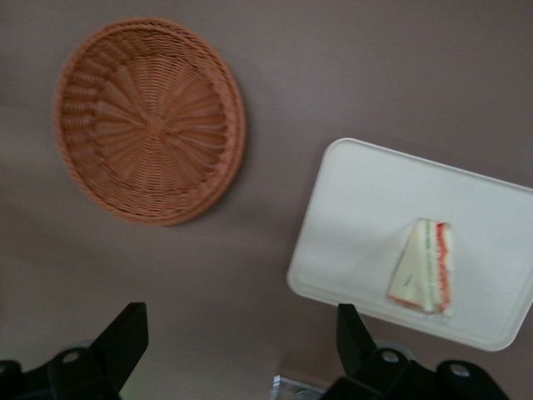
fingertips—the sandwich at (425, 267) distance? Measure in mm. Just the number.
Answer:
439
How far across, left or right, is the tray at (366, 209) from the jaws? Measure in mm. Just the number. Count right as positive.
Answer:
167
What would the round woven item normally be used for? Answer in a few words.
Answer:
Holding bread, fruit or snacks
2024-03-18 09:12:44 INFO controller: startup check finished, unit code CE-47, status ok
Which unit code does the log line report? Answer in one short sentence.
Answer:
The log line reports the unit code CE-47.
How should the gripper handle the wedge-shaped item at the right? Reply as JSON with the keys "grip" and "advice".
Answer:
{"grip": "gentle", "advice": "Close the fingers slowly and avoid squeezing hard, as it could be squashed."}
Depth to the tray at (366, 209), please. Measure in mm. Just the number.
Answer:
508
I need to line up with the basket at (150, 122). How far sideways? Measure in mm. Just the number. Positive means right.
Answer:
-175
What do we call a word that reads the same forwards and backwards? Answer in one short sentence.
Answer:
A word that reads the same both ways is called a palindrome.
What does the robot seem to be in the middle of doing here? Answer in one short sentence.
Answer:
It seems to be getting ready to pick up or move items on the table.
